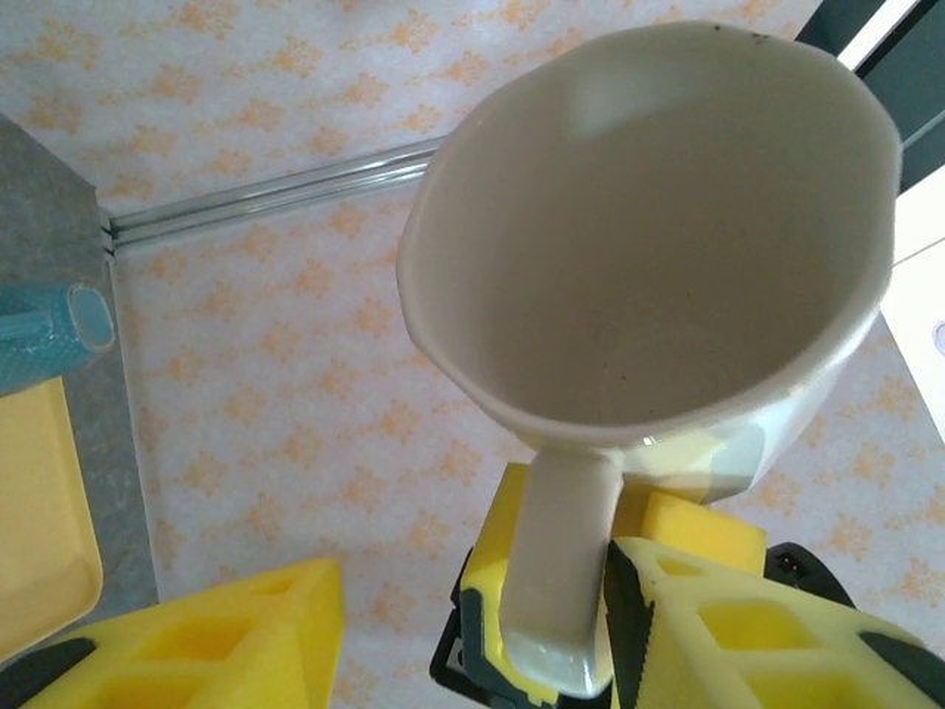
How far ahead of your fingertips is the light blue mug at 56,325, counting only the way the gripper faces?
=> 28.3 cm
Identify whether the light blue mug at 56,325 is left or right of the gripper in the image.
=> Left
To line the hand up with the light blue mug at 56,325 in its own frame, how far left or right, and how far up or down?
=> Left 27.9 cm, then down 7.8 cm
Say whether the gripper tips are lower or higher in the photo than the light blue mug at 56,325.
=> Lower
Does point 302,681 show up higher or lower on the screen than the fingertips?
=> Lower
